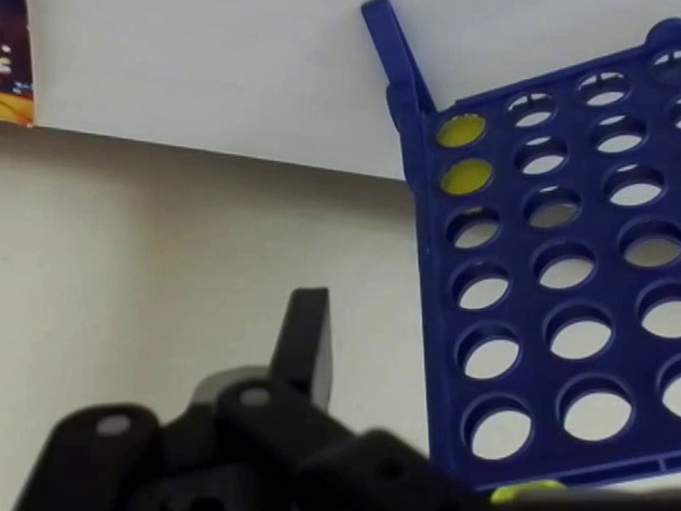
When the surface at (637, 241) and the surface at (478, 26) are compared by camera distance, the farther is the surface at (478, 26).
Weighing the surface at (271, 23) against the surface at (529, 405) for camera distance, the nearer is the surface at (529, 405).
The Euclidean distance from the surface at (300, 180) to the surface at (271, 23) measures 16.0 cm.
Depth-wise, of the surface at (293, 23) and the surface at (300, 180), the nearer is the surface at (293, 23).
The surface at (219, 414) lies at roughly 11.4 cm from the camera.
